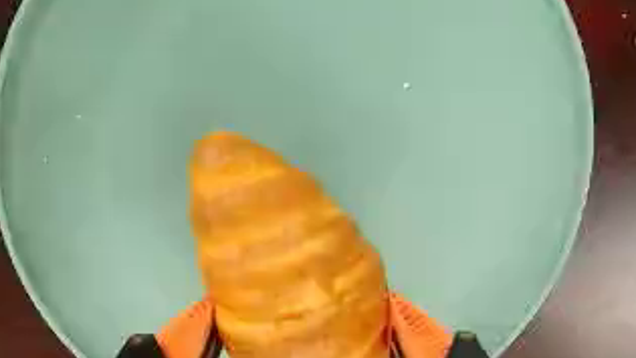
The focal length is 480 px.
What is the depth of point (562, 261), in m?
0.226
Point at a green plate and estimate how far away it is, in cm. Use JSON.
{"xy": [445, 39], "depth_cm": 20.3}
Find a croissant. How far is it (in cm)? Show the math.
Pixel: (287, 282)
Edge pixels: (214, 315), (377, 254)
Span in the image = √((377 - 214)² + (315 - 254)²) = 174 px
Physical span ≈ 6.1 cm
Distance from the camera = focal length × physical span / span in the image = 480 × 6.1 / 174 = 16.8 cm
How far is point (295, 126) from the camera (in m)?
0.207
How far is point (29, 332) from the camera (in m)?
0.229
